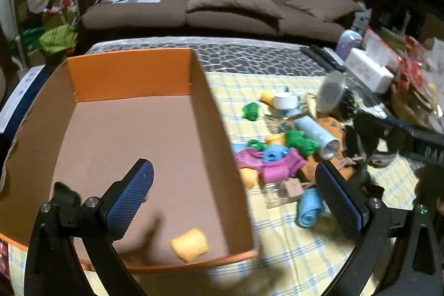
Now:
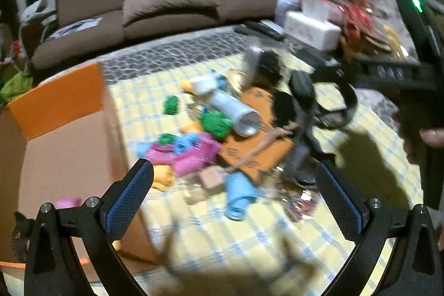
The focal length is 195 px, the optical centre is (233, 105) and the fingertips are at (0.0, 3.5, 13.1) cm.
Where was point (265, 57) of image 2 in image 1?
[347, 94]
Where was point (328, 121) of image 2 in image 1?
[376, 160]
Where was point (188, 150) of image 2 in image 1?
[277, 161]
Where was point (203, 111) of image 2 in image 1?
[283, 126]
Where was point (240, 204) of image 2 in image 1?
[312, 214]
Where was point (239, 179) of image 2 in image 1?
[315, 194]
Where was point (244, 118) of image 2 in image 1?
[329, 144]
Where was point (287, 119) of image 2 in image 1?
[354, 151]
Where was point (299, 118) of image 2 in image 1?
[362, 153]
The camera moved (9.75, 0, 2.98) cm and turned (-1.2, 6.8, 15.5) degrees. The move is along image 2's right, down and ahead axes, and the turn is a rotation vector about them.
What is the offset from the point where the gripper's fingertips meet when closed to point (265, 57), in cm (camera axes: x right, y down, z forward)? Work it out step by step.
Same point in image 1: (347, 94)
Lens distortion: too large to triangulate
Estimated depth ≈ 27.7 cm
Right of the camera ≈ 4.7 cm
Down from the camera ≈ -7.0 cm
From the fingertips = (right, down, depth) − fingertips = (4.7, -7.0, 27.7) − (0.0, 3.5, 13.1) = (4.7, -10.5, 14.6) cm
If I closed now, would that point be between the fingertips? no
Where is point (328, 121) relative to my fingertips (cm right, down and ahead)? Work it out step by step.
Same point in image 1: (376, 160)
Lens distortion: too large to triangulate
Estimated depth ≈ 28.1 cm
Right of the camera ≈ 15.1 cm
Down from the camera ≈ 2.6 cm
From the fingertips = (right, down, depth) − fingertips = (15.1, 2.6, 28.1) − (0.0, 3.5, 13.1) = (15.1, -0.9, 15.0) cm
If I closed now, would that point be between the fingertips? no
